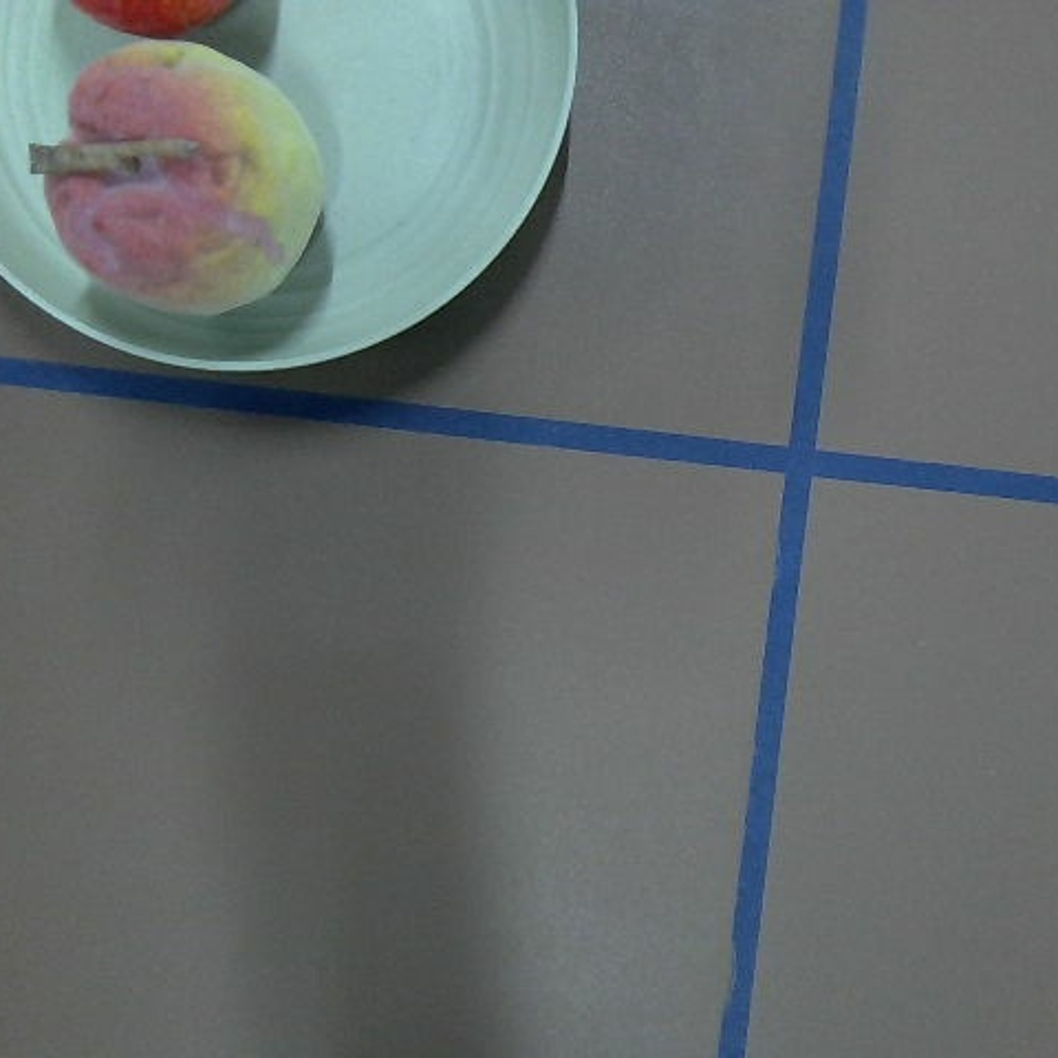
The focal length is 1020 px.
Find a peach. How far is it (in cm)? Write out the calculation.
Pixel: (184, 181)
Edge pixels: (112, 289), (250, 69)
Size in pixels = √((250 − 112)² + (289 − 69)²) = 260 px
True size ≈ 7.9 cm
Distance = focal length × true size ÷ size in pixels = 1020 × 7.9 ÷ 260 = 31.0 cm
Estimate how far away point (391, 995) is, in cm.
38.3
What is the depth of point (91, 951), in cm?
37.7
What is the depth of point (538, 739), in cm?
38.4
